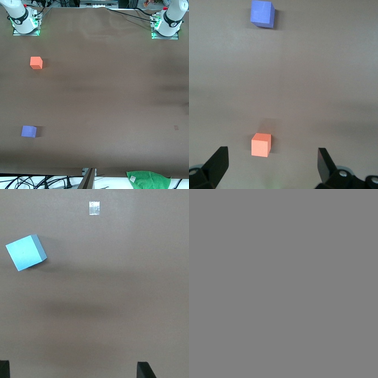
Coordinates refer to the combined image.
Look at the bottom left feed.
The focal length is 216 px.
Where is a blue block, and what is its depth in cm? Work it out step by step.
Location: (26, 253)
Opposite edges: (11, 259), (41, 245)
Size in the image = √((41 − 11)² + (259 − 245)²) = 33 px
Actual size ≈ 7.3 cm
Distance = focal length × actual size / size in the image = 216 × 7.3 / 33 = 47.8 cm
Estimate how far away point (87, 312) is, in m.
0.567
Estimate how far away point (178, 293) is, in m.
0.559
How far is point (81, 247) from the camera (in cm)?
52.3
